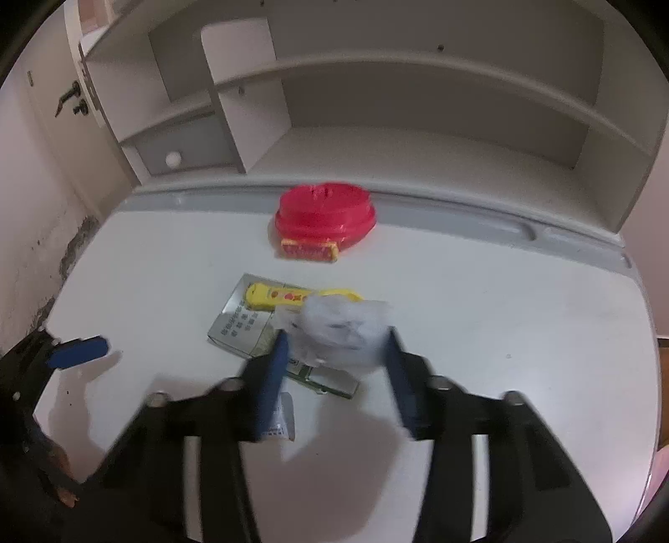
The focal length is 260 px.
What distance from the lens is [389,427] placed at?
5.18 inches

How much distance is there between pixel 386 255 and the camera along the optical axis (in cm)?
20.3

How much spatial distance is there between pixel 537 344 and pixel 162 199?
465mm

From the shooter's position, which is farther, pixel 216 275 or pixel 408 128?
pixel 408 128

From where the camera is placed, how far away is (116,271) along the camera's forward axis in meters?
0.240

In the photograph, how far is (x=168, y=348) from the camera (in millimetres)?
176

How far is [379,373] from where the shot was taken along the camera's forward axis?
0.152 metres

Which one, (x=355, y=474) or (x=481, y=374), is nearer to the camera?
(x=355, y=474)

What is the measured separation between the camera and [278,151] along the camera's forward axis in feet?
1.030

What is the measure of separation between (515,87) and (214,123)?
321 mm

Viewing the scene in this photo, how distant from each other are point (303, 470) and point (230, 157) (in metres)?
0.346

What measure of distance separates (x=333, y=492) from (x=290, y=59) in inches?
16.53

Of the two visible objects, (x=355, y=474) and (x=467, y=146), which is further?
(x=467, y=146)

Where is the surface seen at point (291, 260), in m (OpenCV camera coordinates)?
(-0.036, -0.010, 0.212)

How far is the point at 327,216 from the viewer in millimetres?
191

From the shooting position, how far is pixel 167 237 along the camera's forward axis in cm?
25.6

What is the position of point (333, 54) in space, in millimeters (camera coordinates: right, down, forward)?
(-2, -238, 207)

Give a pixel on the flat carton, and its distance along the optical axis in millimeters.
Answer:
(247, 326), 169 millimeters
